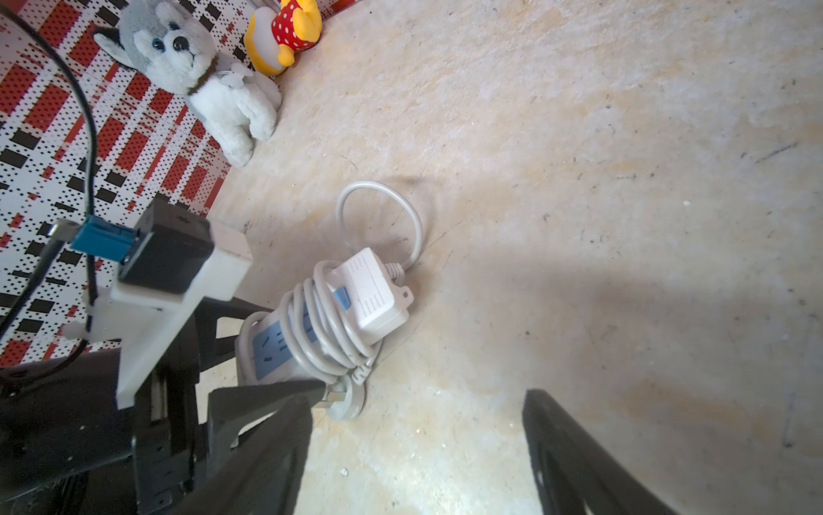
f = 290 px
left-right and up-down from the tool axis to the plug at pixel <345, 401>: 2 in to the left; 4 in down.
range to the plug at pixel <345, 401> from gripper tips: 6 in.
